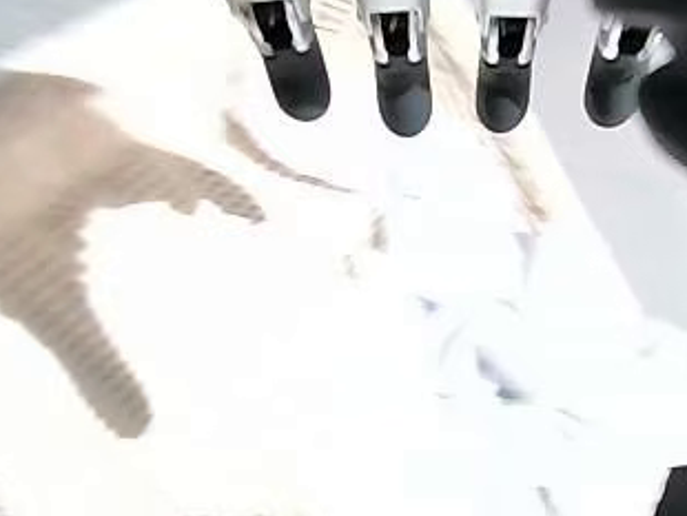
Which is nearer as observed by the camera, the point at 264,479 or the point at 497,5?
the point at 497,5

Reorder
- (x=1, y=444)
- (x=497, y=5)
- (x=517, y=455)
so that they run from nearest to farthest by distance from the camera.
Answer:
(x=497, y=5) < (x=1, y=444) < (x=517, y=455)

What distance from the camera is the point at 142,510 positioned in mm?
244

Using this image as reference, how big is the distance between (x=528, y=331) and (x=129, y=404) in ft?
0.574

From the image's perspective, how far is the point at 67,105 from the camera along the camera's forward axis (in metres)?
0.224

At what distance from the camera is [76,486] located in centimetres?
23.2

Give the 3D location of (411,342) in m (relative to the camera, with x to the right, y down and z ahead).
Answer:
(0.032, 0.039, 0.318)

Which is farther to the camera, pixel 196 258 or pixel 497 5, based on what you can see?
pixel 196 258

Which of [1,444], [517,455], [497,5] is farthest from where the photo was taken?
[517,455]

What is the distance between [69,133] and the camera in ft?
0.756

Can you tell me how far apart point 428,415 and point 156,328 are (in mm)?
131

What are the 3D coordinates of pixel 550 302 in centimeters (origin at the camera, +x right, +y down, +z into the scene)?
(9.9, 2.1, 31.9)

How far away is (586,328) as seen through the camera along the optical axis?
0.314 metres

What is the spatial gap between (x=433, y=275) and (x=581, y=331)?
74 millimetres

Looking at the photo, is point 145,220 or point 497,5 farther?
point 145,220

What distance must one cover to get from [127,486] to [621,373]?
8.36 inches

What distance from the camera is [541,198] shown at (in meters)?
0.335

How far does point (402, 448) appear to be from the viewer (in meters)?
0.311

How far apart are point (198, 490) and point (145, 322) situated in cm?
6.5

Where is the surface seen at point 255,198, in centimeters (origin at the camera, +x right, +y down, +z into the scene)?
(-3.4, -2.4, 28.7)

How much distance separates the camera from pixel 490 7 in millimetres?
157

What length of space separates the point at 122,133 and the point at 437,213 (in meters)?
0.146

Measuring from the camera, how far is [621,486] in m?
0.300
